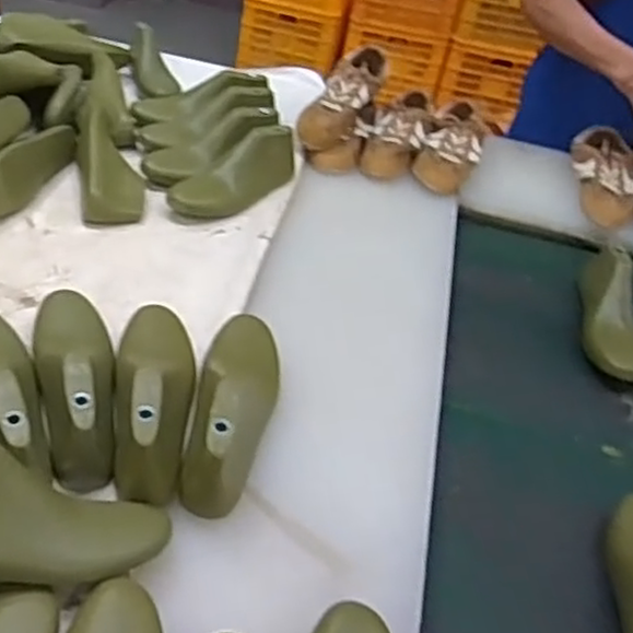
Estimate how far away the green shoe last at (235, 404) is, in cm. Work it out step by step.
Opposite edges: (253, 315), (211, 519)
Physical span ≈ 19.5 cm
Span in the image = √((253 − 211)² + (519 − 315)²) = 208 px
Focal length ≈ 780 px
Distance = focal length × physical span ÷ span in the image = 780 × 19.5 ÷ 208 = 73.1 cm
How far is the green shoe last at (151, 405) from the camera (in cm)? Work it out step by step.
Opposite edges: (160, 306), (152, 506)
Physical span ≈ 18.6 cm
Span in the image = √((160 − 152)² + (506 − 306)²) = 200 px
Distance = focal length × physical span ÷ span in the image = 780 × 18.6 ÷ 200 = 72.5 cm
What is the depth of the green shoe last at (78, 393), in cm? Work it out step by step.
Opposite edges: (63, 291), (94, 491)
Physical span ≈ 19.2 cm
Span in the image = √((94 − 63)² + (491 − 291)²) = 202 px
Distance = focal length × physical span ÷ span in the image = 780 × 19.2 ÷ 202 = 74.1 cm
